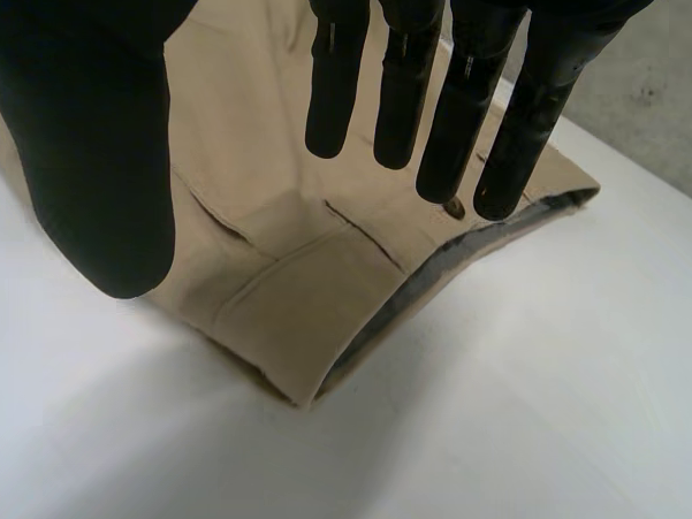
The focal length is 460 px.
viewer distance to the waistband at pixel (x=477, y=244): 289 millimeters.
viewer distance to the spot at (x=565, y=395): 222 millimeters.
viewer distance to the spot at (x=691, y=98): 560 millimeters.
viewer distance to the spot at (x=281, y=297): 200 millimeters.
viewer distance to the spot at (x=549, y=456): 192 millimeters.
